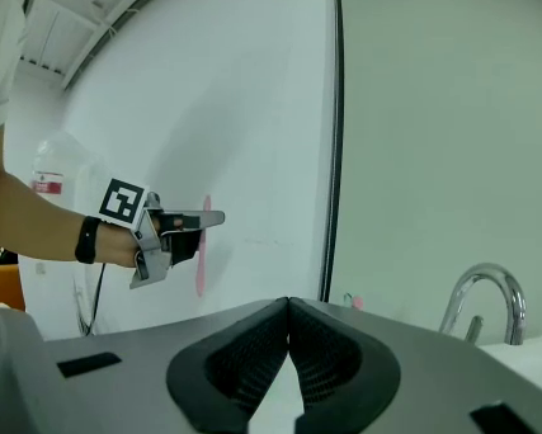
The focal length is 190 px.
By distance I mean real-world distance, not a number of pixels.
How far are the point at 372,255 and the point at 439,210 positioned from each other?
222 millimetres

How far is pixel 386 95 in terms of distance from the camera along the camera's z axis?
44.1cm

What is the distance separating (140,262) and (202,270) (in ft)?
0.839

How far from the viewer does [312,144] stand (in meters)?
0.373

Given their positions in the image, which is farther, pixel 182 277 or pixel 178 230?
pixel 182 277

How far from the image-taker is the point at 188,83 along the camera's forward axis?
1.777ft

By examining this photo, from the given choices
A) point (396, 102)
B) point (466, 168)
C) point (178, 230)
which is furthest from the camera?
point (396, 102)

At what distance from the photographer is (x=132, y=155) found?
65.6 cm

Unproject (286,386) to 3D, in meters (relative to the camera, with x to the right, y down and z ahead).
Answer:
(0.034, 0.536, 0.498)

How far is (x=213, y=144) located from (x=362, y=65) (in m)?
0.522

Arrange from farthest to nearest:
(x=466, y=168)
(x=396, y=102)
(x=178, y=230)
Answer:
(x=396, y=102)
(x=466, y=168)
(x=178, y=230)

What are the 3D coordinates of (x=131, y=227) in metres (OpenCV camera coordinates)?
(-0.186, 0.016, 0.230)

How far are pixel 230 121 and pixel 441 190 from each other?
23.12 inches

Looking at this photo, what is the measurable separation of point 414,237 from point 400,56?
0.571 m

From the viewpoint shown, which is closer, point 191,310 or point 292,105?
point 292,105

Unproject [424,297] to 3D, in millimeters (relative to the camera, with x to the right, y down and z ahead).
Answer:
(407, 226, 405)

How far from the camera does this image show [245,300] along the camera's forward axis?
0.450 m

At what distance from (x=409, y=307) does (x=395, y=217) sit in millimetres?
255

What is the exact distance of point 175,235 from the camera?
291 mm

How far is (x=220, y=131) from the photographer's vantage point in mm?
474

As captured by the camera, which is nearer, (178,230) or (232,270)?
(178,230)

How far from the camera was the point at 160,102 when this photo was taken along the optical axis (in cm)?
60.1

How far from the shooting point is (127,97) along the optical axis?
69.1 cm
